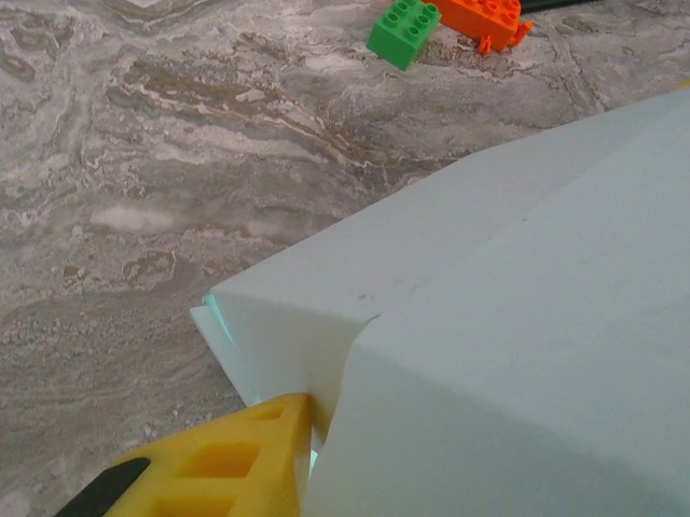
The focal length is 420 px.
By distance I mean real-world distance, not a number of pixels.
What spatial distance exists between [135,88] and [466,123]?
0.20 metres

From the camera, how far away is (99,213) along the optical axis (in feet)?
0.61

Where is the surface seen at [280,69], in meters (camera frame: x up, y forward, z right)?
(0.114, 0.253, -0.042)

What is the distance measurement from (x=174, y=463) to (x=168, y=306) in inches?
5.01

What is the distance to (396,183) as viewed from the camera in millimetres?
241

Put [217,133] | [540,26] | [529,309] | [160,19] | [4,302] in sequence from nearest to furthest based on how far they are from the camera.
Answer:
1. [529,309]
2. [4,302]
3. [217,133]
4. [160,19]
5. [540,26]

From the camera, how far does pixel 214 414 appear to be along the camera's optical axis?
167 millimetres

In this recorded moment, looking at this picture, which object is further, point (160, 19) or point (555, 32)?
point (555, 32)

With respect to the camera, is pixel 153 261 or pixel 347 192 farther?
pixel 347 192

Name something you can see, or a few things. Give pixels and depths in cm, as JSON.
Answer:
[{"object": "green brick", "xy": [404, 30], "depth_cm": 27.1}]

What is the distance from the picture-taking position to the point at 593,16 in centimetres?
39.1

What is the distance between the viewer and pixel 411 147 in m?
0.26

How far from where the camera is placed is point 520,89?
0.31 meters

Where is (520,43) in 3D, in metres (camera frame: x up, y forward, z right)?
(0.174, 0.338, 0.137)

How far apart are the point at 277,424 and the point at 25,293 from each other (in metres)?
0.15

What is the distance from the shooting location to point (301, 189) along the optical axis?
8.74 inches

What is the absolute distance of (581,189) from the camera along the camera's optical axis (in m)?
0.10

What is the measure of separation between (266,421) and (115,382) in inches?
4.55
